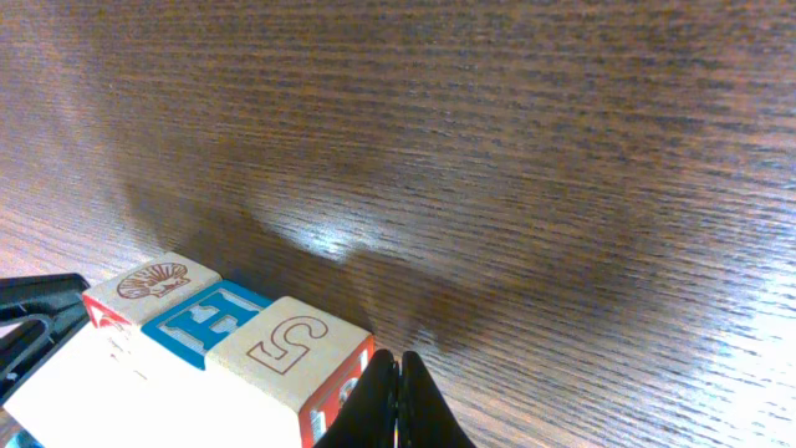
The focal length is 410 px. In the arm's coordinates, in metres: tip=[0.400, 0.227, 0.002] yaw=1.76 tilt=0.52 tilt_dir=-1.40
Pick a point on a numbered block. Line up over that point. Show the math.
Numbered block: at (286, 366)
Where the gripper would land: (412, 347)
Gap right in the picture ~ -0.023 m
Gap up in the picture ~ -0.001 m
Picture right, in the arm's axes = (cos(yaw), sin(yaw)) = (cos(1.76), sin(1.76)) = (-0.188, 0.982)
Picture up, in the arm's axes = (-sin(yaw), cos(yaw)) = (-0.982, -0.188)
Move = gap right * picture right + gap up * picture up = -0.023 * (-0.188, 0.982) + (-0.001) * (-0.982, -0.188) = (0.005, -0.022) m
New position = tip + move = (0.400, 0.227) + (0.005, -0.022) = (0.405, 0.205) m
Length of the move = sqrt(0.005**2 + (-0.022)**2) = 0.023 m
Lined up to begin with (within 0.02 m)? 0.023 >= 0.02, so no
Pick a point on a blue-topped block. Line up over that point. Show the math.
Blue-topped block: at (194, 324)
Where the gripper would land: (412, 347)
Gap right in the picture ~ -0.060 m
Gap up in the picture ~ -0.004 m
Picture right, in the arm's axes = (cos(yaw), sin(yaw)) = (cos(1.76), sin(1.76)) = (-0.188, 0.982)
Picture up, in the arm's axes = (-sin(yaw), cos(yaw)) = (-0.982, -0.188)
Move = gap right * picture right + gap up * picture up = -0.060 * (-0.188, 0.982) + (-0.004) * (-0.982, -0.188) = (0.015, -0.058) m
New position = tip + move = (0.400, 0.227) + (0.015, -0.058) = (0.415, 0.169) m
Length of the move = sqrt(0.015**2 + (-0.058)**2) = 0.060 m
Lined up to begin with (within 0.02 m)? 0.060 >= 0.02, so no
